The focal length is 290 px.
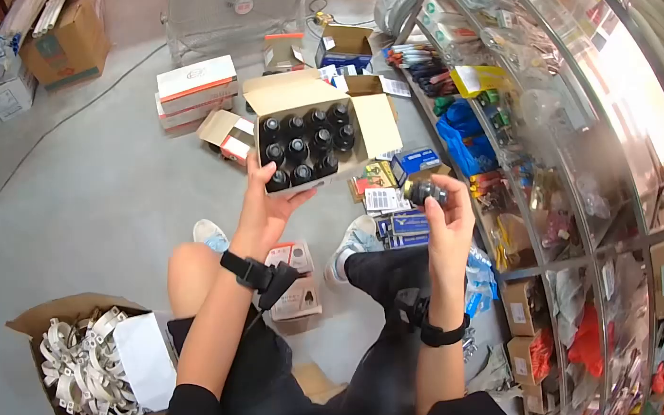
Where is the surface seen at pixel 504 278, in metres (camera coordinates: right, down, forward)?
(0.678, 0.293, 0.987)

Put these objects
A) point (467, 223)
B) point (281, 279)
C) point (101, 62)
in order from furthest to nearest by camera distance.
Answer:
point (101, 62), point (281, 279), point (467, 223)

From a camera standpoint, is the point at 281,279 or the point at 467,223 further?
the point at 281,279

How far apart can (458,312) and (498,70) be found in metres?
1.034

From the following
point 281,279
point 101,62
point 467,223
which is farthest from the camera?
point 101,62

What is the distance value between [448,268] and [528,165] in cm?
77.9

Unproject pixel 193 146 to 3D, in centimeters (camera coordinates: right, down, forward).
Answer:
(-48.7, -20.9, 93.0)

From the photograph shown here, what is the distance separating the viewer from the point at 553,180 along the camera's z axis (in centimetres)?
76.1

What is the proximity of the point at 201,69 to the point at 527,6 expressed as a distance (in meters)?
1.050

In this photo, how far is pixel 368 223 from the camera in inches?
39.50

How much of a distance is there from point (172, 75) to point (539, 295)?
1.601m

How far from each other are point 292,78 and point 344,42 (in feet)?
2.611

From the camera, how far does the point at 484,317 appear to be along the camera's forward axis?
41.07 inches

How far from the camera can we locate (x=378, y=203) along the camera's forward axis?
1038mm

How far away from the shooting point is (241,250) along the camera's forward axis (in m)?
0.344

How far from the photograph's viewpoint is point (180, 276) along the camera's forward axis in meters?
0.381

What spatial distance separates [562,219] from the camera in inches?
29.92

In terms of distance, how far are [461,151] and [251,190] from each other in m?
0.921

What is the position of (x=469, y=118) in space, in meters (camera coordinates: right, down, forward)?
(0.545, -0.337, 1.021)

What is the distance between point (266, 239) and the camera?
14.31 inches

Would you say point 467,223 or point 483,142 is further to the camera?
point 483,142

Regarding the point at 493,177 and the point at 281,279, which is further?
the point at 493,177

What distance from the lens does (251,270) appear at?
0.337 meters
